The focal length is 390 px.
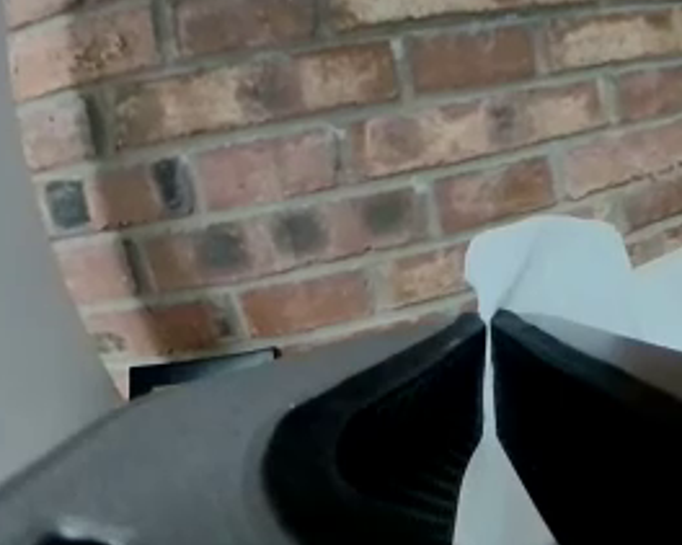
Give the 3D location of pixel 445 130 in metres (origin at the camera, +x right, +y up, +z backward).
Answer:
(0.077, 0.105, -0.277)

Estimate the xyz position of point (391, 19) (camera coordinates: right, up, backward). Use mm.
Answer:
(28, 178, -240)

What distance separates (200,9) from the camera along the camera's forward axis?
0.243 m

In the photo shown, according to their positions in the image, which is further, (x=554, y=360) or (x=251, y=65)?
(x=251, y=65)

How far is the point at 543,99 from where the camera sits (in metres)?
0.262

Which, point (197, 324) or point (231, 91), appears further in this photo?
point (197, 324)

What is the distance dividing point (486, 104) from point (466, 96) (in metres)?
0.018

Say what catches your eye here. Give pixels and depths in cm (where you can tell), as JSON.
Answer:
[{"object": "brick wall", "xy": [412, 81], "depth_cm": 26.1}, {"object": "tissue", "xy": [517, 520]}]

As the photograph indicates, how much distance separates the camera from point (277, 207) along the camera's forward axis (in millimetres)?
308

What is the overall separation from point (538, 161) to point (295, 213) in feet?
0.662

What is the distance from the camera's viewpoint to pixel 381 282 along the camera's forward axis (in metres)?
0.336

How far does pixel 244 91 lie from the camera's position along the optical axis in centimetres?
26.9

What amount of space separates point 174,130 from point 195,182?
4.1cm

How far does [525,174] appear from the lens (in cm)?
29.2

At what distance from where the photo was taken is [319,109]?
273 mm

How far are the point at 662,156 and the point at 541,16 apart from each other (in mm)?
192

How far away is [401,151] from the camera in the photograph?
0.285 meters
